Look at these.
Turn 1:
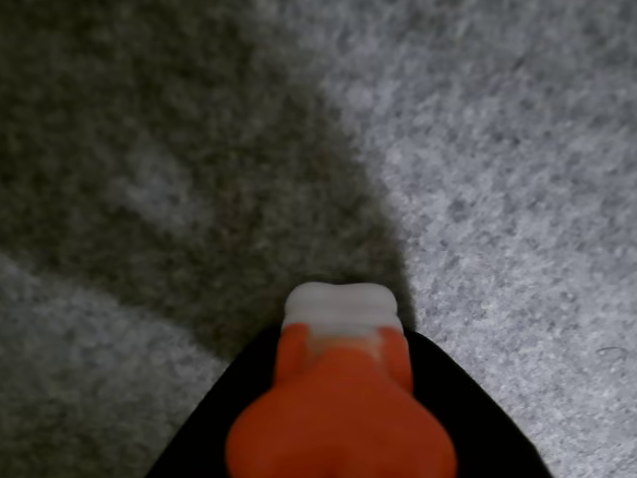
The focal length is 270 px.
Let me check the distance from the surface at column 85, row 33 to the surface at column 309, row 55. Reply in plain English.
The actual distance between the surface at column 85, row 33 and the surface at column 309, row 55 is close to 6cm.

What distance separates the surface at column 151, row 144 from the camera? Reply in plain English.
The z-distance from the camera to the surface at column 151, row 144 is 8cm.

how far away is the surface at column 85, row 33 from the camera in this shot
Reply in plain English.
As far as I can tell, the surface at column 85, row 33 is 7cm from the camera.

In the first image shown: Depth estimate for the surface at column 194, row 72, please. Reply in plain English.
The distance between the lens and the surface at column 194, row 72 is 8cm.

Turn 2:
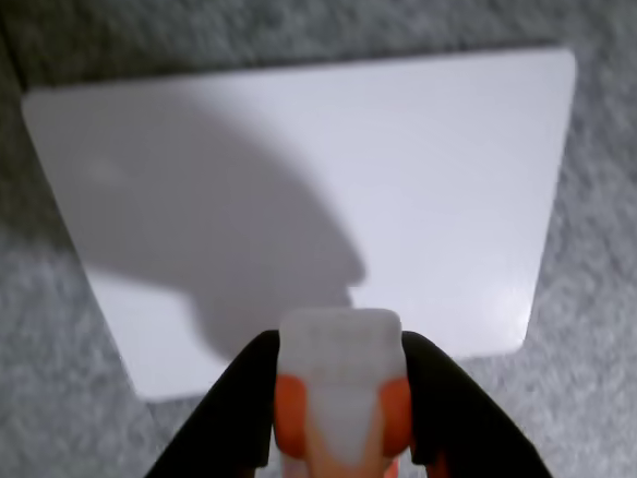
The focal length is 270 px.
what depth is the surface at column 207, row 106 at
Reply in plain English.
The surface at column 207, row 106 is at a depth of 10cm.

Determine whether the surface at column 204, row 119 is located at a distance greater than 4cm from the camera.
Yes.

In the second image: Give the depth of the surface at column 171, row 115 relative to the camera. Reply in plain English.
Measured from the camera, the surface at column 171, row 115 is 10cm away.

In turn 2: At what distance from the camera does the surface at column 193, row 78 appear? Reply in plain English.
The distance from the camera to the surface at column 193, row 78 comes out to 10cm.

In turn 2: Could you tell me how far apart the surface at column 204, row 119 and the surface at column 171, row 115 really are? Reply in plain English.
Taking depth into account, the surface at column 204, row 119 and the surface at column 171, row 115 are 1cm apart.

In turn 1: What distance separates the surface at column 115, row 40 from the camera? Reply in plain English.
The range from the camera to the surface at column 115, row 40 is 7cm.

